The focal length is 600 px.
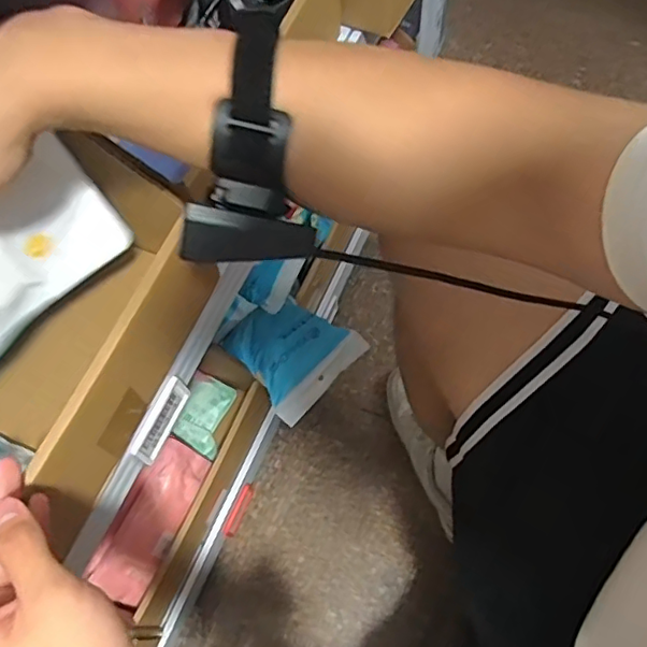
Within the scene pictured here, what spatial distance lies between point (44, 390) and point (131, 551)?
0.287 metres

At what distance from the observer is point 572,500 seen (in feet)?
1.548

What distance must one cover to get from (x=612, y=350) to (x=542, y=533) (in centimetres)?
16.1

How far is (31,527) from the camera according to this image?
293mm

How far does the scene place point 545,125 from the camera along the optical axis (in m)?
0.275

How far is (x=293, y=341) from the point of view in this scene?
741mm

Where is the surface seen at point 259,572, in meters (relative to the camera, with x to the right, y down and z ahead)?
(-0.094, 0.365, 0.885)

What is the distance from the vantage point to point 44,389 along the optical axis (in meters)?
0.482

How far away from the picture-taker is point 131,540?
68.3cm

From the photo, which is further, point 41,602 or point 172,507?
point 172,507

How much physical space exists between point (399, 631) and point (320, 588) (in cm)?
12.3

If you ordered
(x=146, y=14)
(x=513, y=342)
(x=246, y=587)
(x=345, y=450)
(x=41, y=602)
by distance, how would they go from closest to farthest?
1. (x=41, y=602)
2. (x=513, y=342)
3. (x=146, y=14)
4. (x=246, y=587)
5. (x=345, y=450)

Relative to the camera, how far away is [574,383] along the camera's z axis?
1.478 ft

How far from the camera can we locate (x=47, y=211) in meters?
0.398

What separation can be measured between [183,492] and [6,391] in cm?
30.0

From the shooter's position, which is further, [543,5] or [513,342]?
[543,5]

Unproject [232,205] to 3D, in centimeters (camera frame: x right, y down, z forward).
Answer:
(-4.6, -5.9, 30.4)

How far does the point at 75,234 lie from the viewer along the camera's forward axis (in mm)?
415

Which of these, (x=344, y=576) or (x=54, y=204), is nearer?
(x=54, y=204)

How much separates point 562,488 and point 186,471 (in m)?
0.443

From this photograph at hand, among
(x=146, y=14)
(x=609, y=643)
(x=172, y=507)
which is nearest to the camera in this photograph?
(x=609, y=643)

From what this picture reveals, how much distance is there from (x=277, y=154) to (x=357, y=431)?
2.430ft

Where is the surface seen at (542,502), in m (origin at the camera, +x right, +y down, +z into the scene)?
(0.175, 0.143, 0.482)
